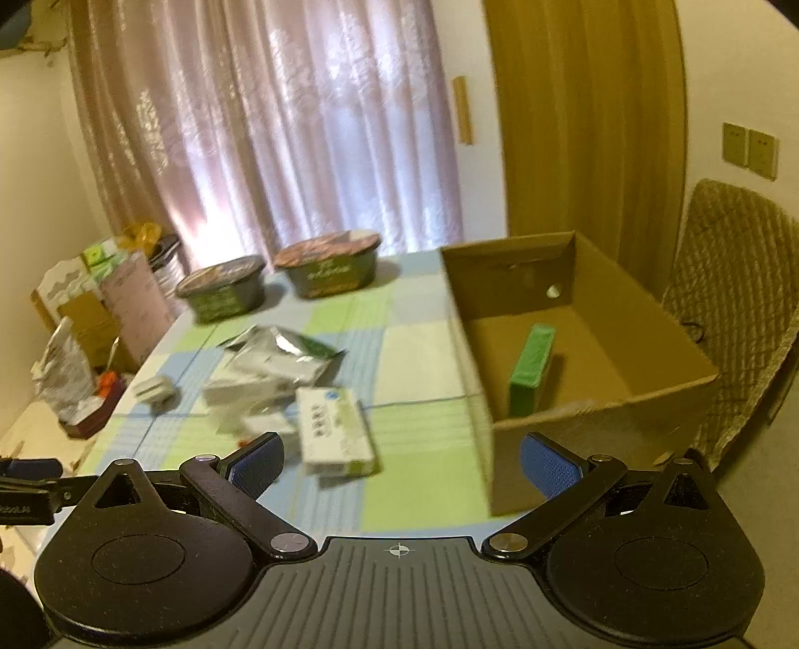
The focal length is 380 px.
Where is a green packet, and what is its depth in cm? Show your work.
Location: (532, 367)
Edges: (514, 367), (545, 375)
Apparent size = √((545 - 514)² + (375 - 367)²) = 32 px
True size ≈ 3.5 cm
Depth = focal length × true size / apparent size = 380 × 3.5 / 32 = 41.6 cm
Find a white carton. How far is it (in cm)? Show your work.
Location: (335, 430)
Edges: (298, 436), (368, 427)
Apparent size = √((368 - 298)² + (436 - 427)²) = 71 px
True size ≈ 7.8 cm
Depth = focal length × true size / apparent size = 380 × 7.8 / 71 = 41.7 cm
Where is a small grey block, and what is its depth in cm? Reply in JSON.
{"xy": [155, 387], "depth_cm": 48.9}
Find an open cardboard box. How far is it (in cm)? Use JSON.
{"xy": [590, 415], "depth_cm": 23.6}
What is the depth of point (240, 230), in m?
1.552
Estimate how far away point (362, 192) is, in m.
1.549
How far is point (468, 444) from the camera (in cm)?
39.3
